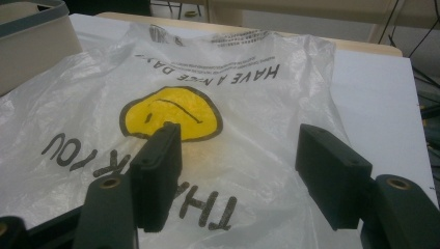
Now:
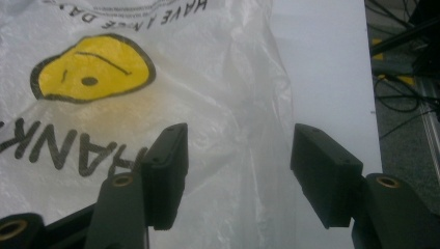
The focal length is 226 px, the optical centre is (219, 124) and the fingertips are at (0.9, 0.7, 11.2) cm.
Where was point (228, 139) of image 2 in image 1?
[289, 195]
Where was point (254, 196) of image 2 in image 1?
out of view
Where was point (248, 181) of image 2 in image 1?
[310, 239]
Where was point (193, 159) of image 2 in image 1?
[259, 209]
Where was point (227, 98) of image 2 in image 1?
[289, 156]
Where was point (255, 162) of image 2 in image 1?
[315, 221]
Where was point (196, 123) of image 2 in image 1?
[261, 176]
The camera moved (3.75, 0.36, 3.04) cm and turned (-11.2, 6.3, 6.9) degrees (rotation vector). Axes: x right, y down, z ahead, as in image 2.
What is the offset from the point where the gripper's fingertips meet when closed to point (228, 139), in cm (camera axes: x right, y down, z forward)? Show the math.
Same point in image 1: (289, 195)
Lens distortion: small
Without the rotation = (289, 195) rotated by (11.2, -6.3, -6.9) degrees = (265, 141)
Shift in x = 265 - 228 = 37 px
Pixels from centre = 265 - 219 = 46 px
Depth = (focal length × move right - pixels from centre × move ahead) / shift = (226 × 3.75 - 46 × 3.04) / 37 = (847.5 - 139.84) / 37 = 707.66 / 37 = 19.1 cm
Right of the camera = (x - centre x) × depth / focal length = (228 - 219) × 19.1 / 226 = 0.8 cm
Down from the camera = (y - centre y) × depth / focal length = (139 - 124) × 19.1 / 226 = 1.3 cm
Offset = (right, down, depth) - fingertips = (0.8, 1.3, 19.1) - (0.9, 0.7, 11.2) = (-0.1, 0.6, 7.9) cm
Between the fingers? no
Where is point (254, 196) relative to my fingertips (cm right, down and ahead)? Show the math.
Same point in image 1: out of view, so can't triangulate
Depth by eye ≈ 15.7 cm
Right of the camera = (x - centre x) × depth / focal length = (254 - 219) × 15.7 / 226 = 2.4 cm
Down from the camera = (y - centre y) × depth / focal length = (196 - 124) × 15.7 / 226 = 5.0 cm
Offset = (right, down, depth) - fingertips = (2.4, 5.0, 15.7) - (0.9, 0.7, 11.2) = (1.5, 4.3, 4.5) cm
Between the fingers? no
